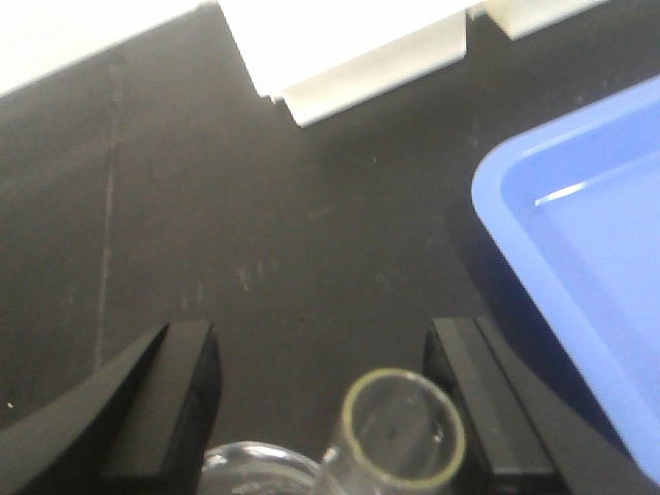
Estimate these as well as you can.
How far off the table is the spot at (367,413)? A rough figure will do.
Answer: Its height is 6 inches.
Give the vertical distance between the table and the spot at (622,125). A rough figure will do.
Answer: Its height is 1 inch.
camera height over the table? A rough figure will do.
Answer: The camera is at 9 inches.
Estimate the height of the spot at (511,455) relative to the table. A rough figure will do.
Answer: It's 6 inches up.
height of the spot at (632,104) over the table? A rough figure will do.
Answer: Its height is 1 inch.
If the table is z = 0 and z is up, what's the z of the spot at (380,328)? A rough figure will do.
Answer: Its height is 0 inches.
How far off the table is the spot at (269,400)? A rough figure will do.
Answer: Its height is 0 inches.
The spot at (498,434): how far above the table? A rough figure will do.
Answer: It's 6 inches up.
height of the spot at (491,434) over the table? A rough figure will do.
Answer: Its height is 6 inches.
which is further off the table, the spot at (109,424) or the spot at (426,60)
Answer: It's the spot at (109,424).
